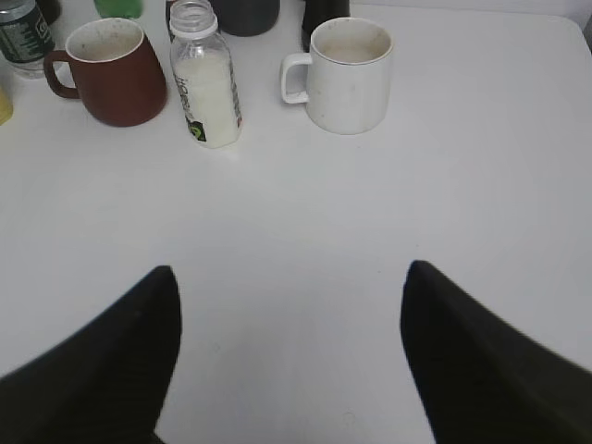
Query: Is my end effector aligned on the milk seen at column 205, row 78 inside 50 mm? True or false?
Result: False
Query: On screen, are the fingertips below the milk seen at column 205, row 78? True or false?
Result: True.
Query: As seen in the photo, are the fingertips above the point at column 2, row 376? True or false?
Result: True.
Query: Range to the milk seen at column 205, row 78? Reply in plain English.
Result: About 398 mm from the camera.
